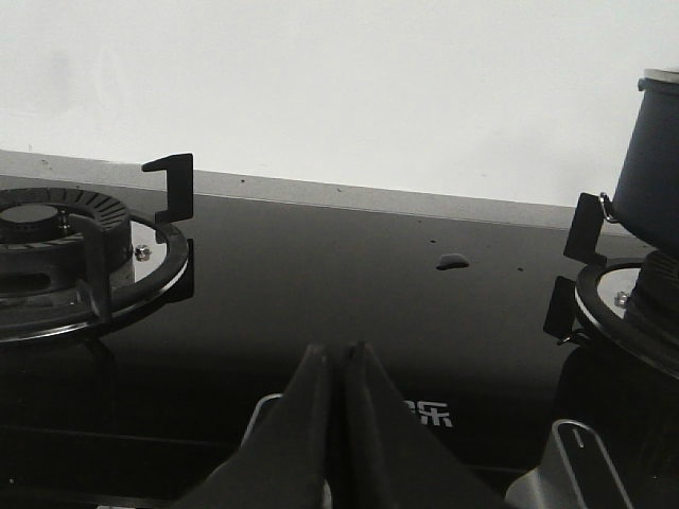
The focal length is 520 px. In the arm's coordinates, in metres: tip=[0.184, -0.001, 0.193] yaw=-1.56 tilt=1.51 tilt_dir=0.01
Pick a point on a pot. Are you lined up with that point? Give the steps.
Pot: at (649, 158)
Where the gripper would land if lowered straight down: below the image
Gap right in the image ≈ 0.173 m
Gap up in the image ≈ 0.188 m
Image right, in the arm's axes = (cos(yaw), sin(yaw)) = (cos(-1.56), sin(-1.56)) = (0.011, -1.000)
Image up, in the arm's axes = (-sin(yaw), cos(yaw)) = (1.000, 0.011)
Move = gap right × image right + gap up × image up = 0.173 × (0.011, -1.000) + 0.188 × (1.000, 0.011) = (0.190, -0.171) m
Target = tip + move = (0.184, -0.001) + (0.190, -0.171) = (0.374, -0.172) m
Length of the move = √(0.190² + (-0.171)²) = 0.256 m
Lined up (within 0.02 m)? 0.256 ≥ 0.02, so no
